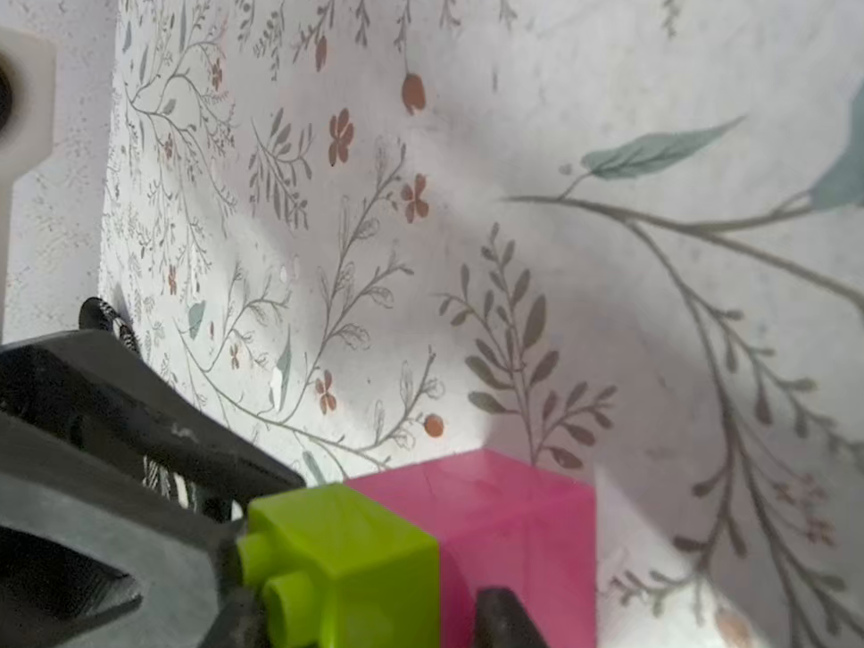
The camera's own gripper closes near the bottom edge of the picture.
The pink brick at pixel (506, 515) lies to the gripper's right.
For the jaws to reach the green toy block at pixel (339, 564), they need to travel 5 mm to the left, 17 mm up and 4 mm back.
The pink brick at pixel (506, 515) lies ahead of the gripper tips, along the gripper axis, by 12 mm.
